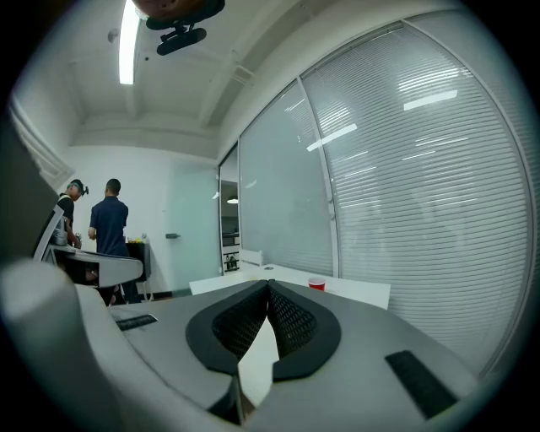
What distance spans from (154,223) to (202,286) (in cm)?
170.0

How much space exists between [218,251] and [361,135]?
233.8cm

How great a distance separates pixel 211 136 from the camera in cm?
236.3

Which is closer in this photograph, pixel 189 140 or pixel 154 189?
pixel 154 189

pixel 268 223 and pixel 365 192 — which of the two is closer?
pixel 365 192

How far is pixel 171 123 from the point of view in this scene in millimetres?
1815

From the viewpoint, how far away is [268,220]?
3.571 ft

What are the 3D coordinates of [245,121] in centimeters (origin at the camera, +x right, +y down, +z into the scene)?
(-33.0, -125.2, 146.9)

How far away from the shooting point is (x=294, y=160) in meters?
0.885

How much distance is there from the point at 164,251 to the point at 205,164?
1.648 metres

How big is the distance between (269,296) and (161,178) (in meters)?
2.428

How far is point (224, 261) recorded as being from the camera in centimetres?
216.7

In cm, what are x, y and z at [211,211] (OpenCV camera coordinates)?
(-104.0, -5.2, 211.5)

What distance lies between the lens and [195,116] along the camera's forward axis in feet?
6.818

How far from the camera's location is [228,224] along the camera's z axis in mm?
2301

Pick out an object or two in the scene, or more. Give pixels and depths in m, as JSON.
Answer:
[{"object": "cup", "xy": [315, 284], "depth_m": 0.400}]

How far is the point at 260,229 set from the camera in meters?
1.178
